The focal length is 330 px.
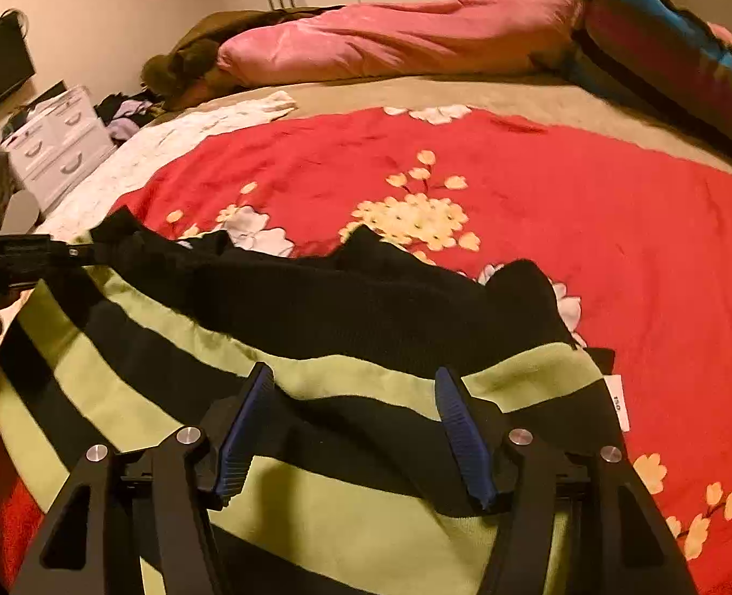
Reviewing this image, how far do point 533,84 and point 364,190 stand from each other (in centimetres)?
46.5

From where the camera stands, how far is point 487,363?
0.119 meters

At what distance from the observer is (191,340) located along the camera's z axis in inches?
7.01

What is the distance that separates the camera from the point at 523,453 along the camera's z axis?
2.64 inches

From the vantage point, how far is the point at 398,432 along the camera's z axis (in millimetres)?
111

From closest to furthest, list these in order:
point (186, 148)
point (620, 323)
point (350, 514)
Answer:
point (350, 514)
point (620, 323)
point (186, 148)

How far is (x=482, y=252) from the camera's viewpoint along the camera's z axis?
202 millimetres

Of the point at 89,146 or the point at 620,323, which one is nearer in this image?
the point at 620,323

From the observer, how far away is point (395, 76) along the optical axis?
0.537 meters

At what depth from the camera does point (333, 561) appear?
88mm

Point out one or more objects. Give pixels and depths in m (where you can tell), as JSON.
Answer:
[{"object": "pink duvet", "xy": [401, 41], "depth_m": 0.479}, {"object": "small green-and-black striped sweater", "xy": [322, 430], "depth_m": 0.126}, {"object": "red flowered blanket", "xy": [601, 236], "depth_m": 0.190}, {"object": "white tag", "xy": [618, 401]}, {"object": "striped pillow", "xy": [682, 63]}]

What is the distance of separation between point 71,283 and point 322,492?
263 millimetres

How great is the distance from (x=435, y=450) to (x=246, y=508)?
78 mm

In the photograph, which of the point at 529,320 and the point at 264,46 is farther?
the point at 264,46

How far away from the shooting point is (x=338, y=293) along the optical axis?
0.154 m

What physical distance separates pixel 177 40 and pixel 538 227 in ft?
9.359

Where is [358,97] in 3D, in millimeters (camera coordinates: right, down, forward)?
(-10, -335, 482)

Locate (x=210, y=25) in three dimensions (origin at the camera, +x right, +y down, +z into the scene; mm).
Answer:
(-452, -801, 644)
